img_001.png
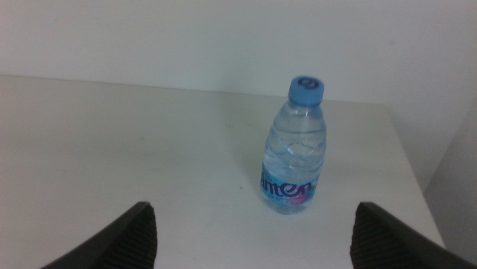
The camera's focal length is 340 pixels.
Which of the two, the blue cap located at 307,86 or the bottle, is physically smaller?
The blue cap.
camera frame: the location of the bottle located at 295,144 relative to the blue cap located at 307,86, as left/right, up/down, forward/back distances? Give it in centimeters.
Left by 0.5 cm, down by 5.2 cm, forward by 3.0 cm.
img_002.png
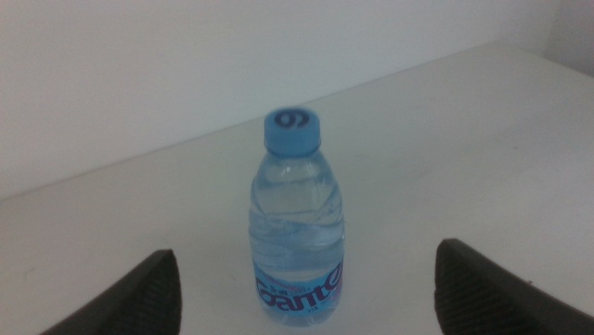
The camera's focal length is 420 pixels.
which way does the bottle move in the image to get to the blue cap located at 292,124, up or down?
Up.
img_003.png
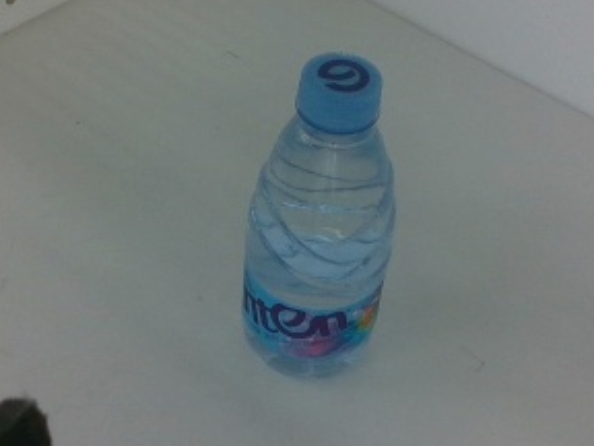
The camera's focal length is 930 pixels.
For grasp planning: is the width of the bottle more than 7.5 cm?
No.
